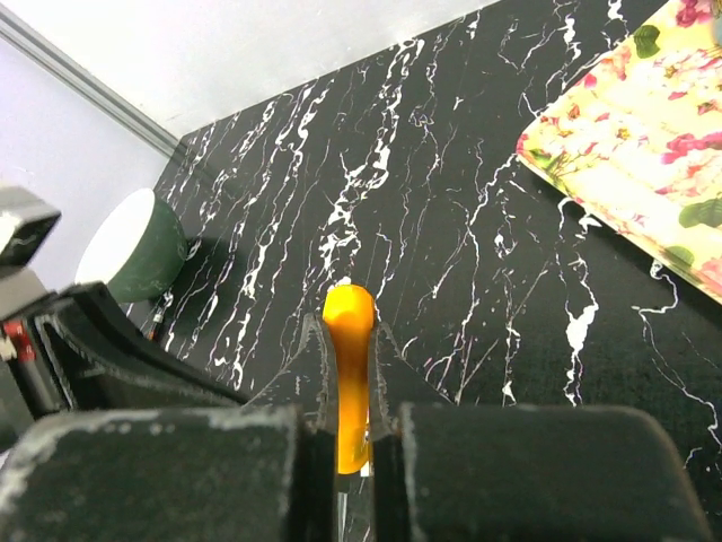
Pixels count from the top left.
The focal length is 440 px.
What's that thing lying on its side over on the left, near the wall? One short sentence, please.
It's a dark green cup or bowl with a white inside, tipped on its side.
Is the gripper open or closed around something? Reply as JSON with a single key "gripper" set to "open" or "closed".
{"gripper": "closed"}
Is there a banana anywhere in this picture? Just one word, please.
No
From the camera's point of view, is the spot @ 348,311 more than 50 mm away? Reply YES or NO.
YES
